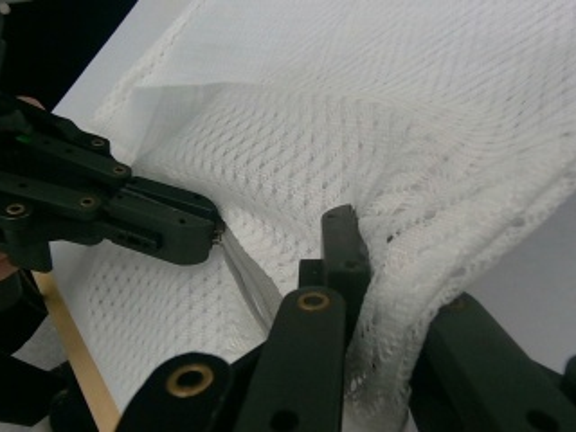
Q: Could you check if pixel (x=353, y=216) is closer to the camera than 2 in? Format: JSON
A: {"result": false}
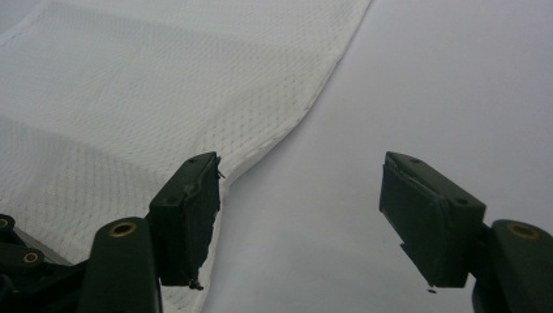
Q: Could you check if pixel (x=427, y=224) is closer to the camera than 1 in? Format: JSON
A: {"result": false}
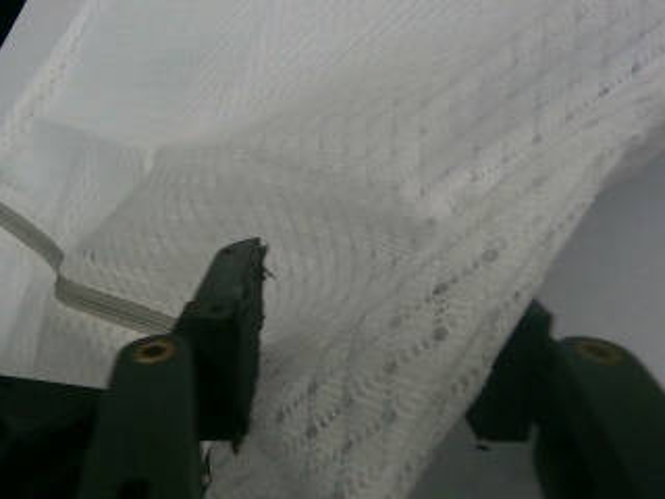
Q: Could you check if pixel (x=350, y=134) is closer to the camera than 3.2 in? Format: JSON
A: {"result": false}
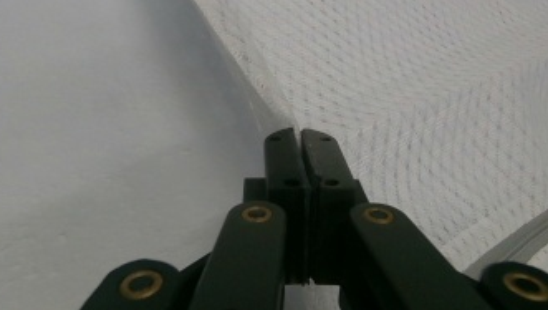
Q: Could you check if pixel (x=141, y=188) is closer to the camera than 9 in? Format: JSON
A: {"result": true}
